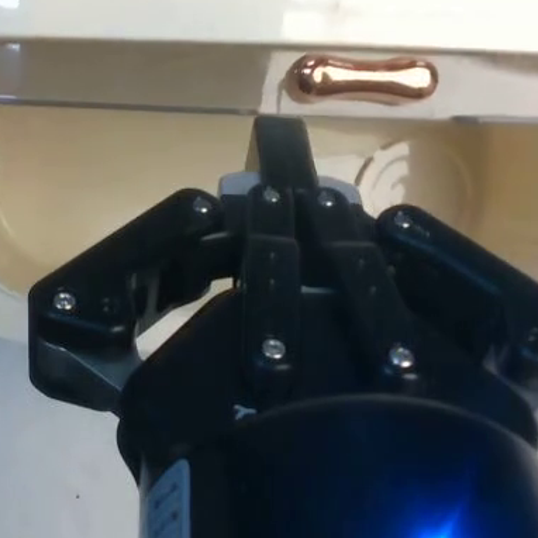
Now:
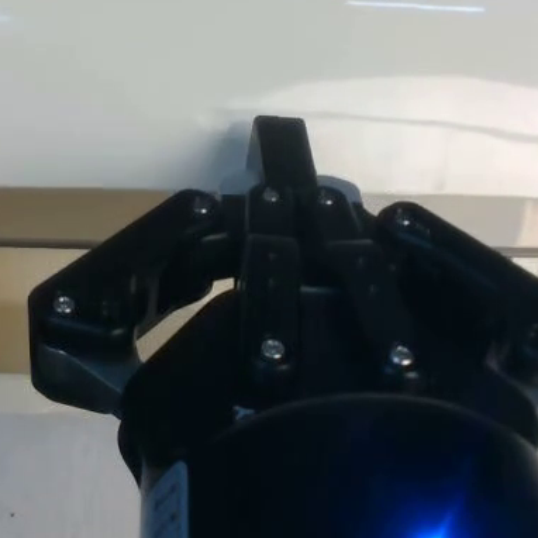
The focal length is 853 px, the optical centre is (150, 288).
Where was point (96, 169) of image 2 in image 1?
[195, 30]
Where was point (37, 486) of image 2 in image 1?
[103, 468]
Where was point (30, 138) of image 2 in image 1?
out of view
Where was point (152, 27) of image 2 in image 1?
out of view
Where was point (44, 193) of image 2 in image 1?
[142, 55]
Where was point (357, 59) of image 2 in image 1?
out of view
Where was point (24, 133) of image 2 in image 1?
out of view
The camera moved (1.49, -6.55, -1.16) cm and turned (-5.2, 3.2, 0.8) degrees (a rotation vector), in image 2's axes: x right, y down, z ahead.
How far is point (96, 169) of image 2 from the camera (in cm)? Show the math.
Match in image 1: (195, 30)
Lens distortion: small
With the camera's turn undone = (195, 30) rotated by (5.2, -3.2, -0.8) degrees = (144, -57)
Shift in y = -57 - 169 = -226 px
Pixels from centre = -57 - 288 = -345 px
Depth = (focal length * move down - pixels from centre * move ahead) / shift = (853 * (-6.55) - (-345) * (-1.16)) / (-226) = (-5587.15 - 400.2) / (-226) = -5987.35 / (-226) = 26.5 cm
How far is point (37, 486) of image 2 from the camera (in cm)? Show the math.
Match in image 1: (103, 468)
Lens distortion: small
With the camera's turn undone = (103, 468) rotated by (5.2, -3.2, -0.8) degrees = (58, 390)
Shift in y = 390 - 486 = -96 px
Pixels from centre = 390 - 288 = 102 px
Depth = (focal length * move down - pixels from centre * move ahead) / shift = (853 * (-6.55) - 102 * (-1.16)) / (-96) = (-5587.15 - (-118.32)) / (-96) = -5468.83 / (-96) = 57.0 cm
